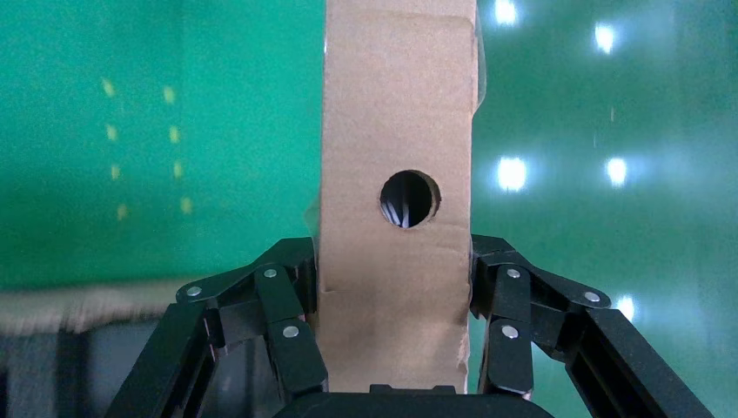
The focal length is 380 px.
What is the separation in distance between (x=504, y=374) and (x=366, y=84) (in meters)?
0.09

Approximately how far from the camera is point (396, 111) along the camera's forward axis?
0.408ft

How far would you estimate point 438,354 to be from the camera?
126 millimetres

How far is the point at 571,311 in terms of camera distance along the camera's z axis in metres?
0.11

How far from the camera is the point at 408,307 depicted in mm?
125

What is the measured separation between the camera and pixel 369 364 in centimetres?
12.5

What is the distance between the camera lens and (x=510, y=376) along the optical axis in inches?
3.15

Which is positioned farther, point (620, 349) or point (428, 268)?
point (428, 268)

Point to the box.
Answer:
[395,183]

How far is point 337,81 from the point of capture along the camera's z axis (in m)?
0.12

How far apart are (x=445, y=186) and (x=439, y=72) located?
3.8 cm

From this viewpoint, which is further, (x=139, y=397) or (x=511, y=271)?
(x=511, y=271)

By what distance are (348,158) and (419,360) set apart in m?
0.07

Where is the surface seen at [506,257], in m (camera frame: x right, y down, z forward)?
(0.046, 0.015, 0.129)

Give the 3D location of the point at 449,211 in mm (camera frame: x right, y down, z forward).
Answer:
(26, -1, 126)

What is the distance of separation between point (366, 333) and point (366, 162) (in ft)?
0.18

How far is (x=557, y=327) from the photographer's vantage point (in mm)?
112
